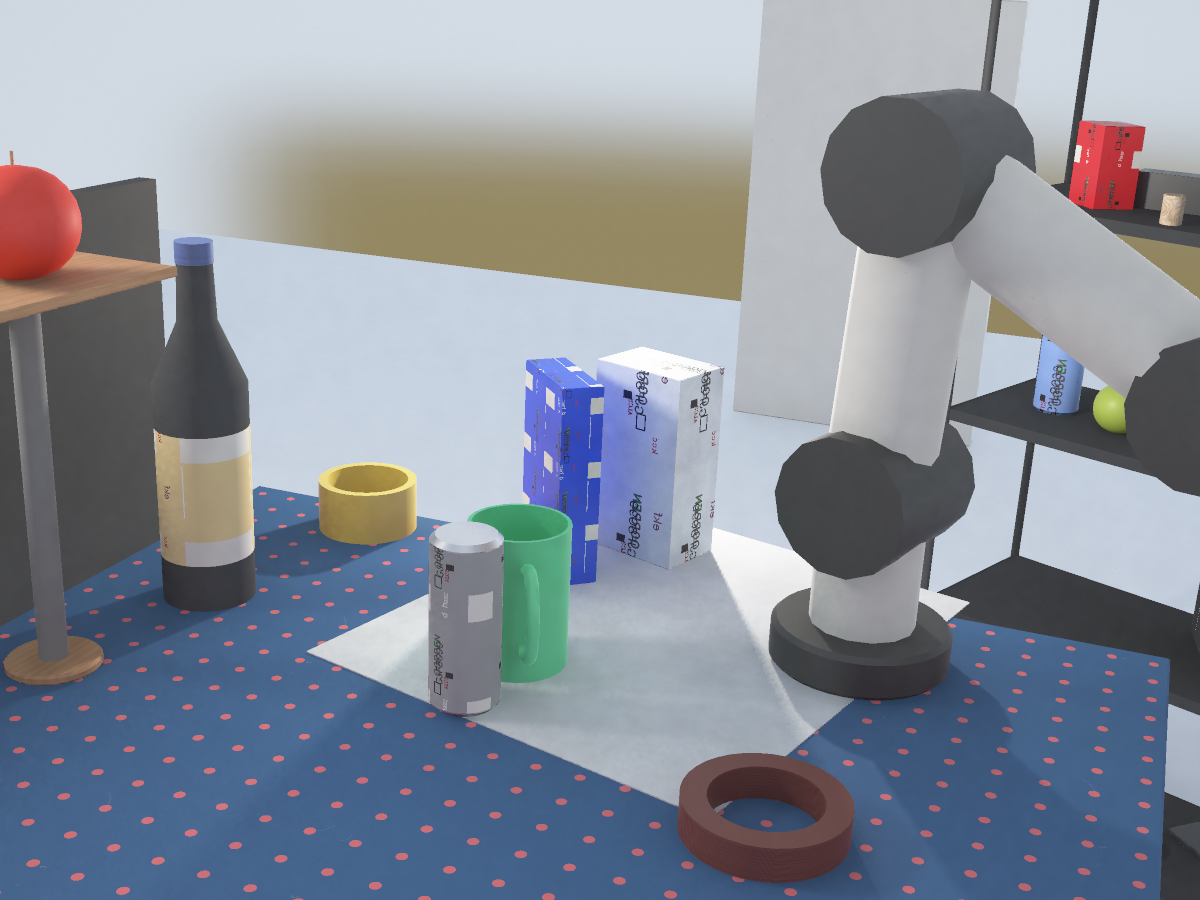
Is the can at 465,618 nearer the camera than the spot at 302,341, or is it the reverse? Answer: the can at 465,618
Guess how far the bottle at 202,449 is from the lens. Answer: roughly 1.164m
Does the spot at 613,480 lie farther from the camera than the mug at 533,588? Answer: yes
So how far away from us is the spot at 273,743 in this picture? Answer: roughly 1.017m
Distance of the spot at 849,126 from the lens? Answer: roughly 1.006m
